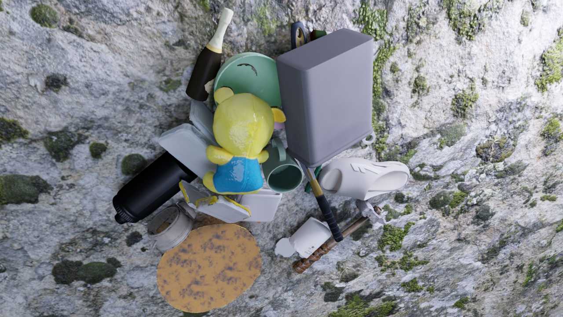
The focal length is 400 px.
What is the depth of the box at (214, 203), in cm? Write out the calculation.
Opposite edges: (179, 186), (250, 215)
True span parallel to the image plane ≈ 17.1 cm
Apparent span = √((250 − 179)² + (215 − 186)²) = 77 px
Depth = focal length × true span / apparent span = 400 × 17.1 / 77 = 88.8 cm
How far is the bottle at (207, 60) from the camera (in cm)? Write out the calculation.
Opposite edges: (229, 8), (193, 99)
True span parallel to the image plane ≈ 19.0 cm
Apparent span = √((229 − 193)² + (99 − 8)²) = 98 px
Depth = focal length × true span / apparent span = 400 × 19.0 / 98 = 77.6 cm
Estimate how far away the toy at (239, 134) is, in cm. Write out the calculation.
Opposite edges: (252, 93), (236, 194)
True span parallel to the image plane ≈ 20.0 cm
Apparent span = √((252 − 236)² + (194 − 93)²) = 102 px
Depth = focal length × true span / apparent span = 400 × 20.0 / 102 = 78.4 cm
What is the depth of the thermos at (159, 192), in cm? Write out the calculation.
Opposite edges: (115, 220), (183, 165)
True span parallel to the image plane ≈ 19.5 cm
Apparent span = √((183 − 115)² + (220 − 165)²) = 87 px
Depth = focal length × true span / apparent span = 400 × 19.5 / 87 = 89.7 cm
